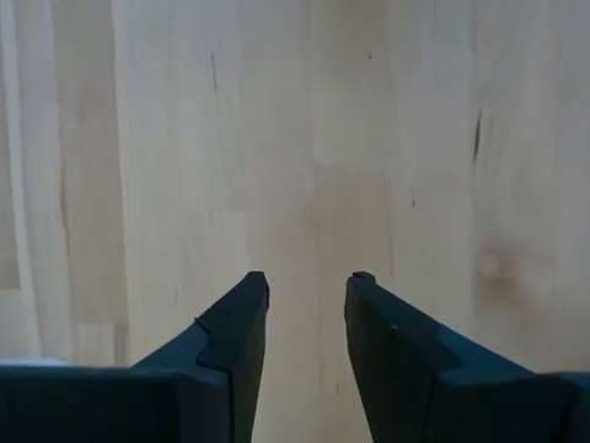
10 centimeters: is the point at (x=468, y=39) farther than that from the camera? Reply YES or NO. YES
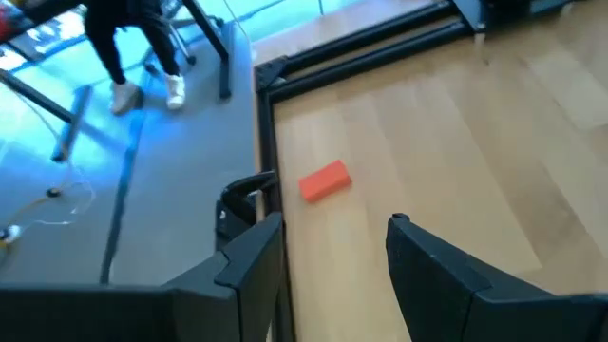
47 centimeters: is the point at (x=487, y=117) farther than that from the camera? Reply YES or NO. NO
